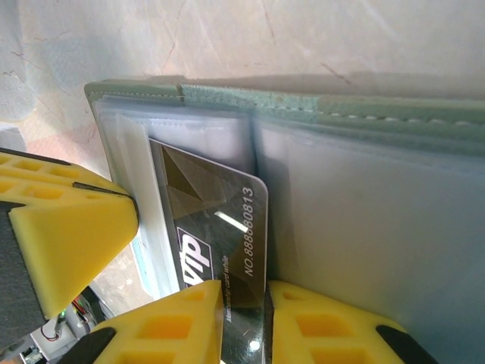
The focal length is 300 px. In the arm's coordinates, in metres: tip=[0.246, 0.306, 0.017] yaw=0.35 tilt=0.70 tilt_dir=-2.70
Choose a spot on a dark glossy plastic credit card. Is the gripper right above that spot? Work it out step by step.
Dark glossy plastic credit card: at (216, 220)
Spot straight below the gripper: (243, 295)
Offset right in the image: about -0.007 m
Offset up in the image: about 0.028 m
Image right, in the arm's axes = (cos(yaw), sin(yaw)) = (cos(0.35), sin(0.35)) = (0.939, 0.343)
Image up, in the arm's axes = (-sin(yaw), cos(yaw)) = (-0.343, 0.939)
Move = offset right * image right + offset up * image up = -0.007 * (0.939, 0.343) + 0.028 * (-0.343, 0.939) = (-0.016, 0.024) m
Goal = tip + move = (0.246, 0.306) + (-0.016, 0.024) = (0.230, 0.330) m
Length of the move = sqrt((-0.016)^2 + 0.024^2) = 0.029 m
Lined up (within 0.02 m)? 0.029 >= 0.02, so no
